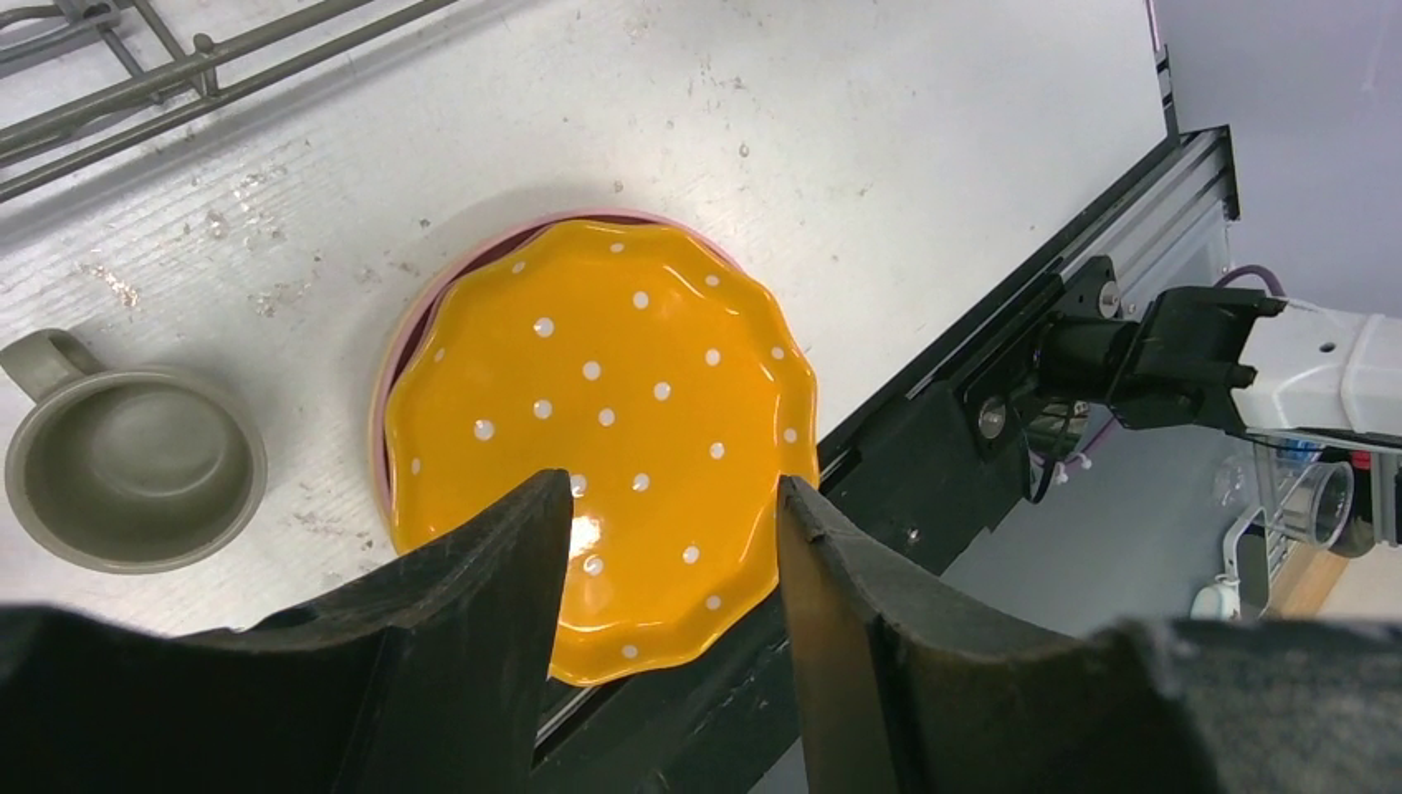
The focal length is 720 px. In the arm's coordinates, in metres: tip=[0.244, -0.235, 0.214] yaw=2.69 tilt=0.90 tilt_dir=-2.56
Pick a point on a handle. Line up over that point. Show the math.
Handle: pixel (45, 359)
Where the gripper would land: (468, 395)
Error right in the picture: about -0.127 m
Error up in the picture: about 0.019 m
Picture right, in the arm's axes = (cos(yaw), sin(yaw)) = (cos(2.69), sin(2.69)) = (-0.900, 0.436)
Picture up, in the arm's axes = (-sin(yaw), cos(yaw)) = (-0.436, -0.900)
Move = error right * picture right + error up * picture up = -0.127 * (-0.900, 0.436) + 0.019 * (-0.436, -0.900) = (0.106, -0.072) m
New position = tip + move = (0.244, -0.235) + (0.106, -0.072) = (0.350, -0.307) m
Distance to move = sqrt(0.106^2 + (-0.072)^2) = 0.128 m
Lined up before the move (within 0.02 m)? 0.128 >= 0.02, so no
